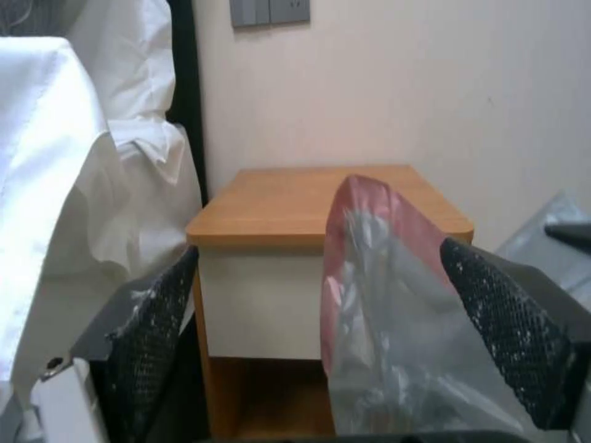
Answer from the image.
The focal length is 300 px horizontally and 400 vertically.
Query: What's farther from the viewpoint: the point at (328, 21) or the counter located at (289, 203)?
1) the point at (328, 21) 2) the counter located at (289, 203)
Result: 1)
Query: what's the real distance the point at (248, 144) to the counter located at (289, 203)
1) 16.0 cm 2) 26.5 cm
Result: 2)
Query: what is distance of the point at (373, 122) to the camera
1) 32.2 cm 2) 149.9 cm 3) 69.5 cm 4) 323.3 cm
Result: 3)
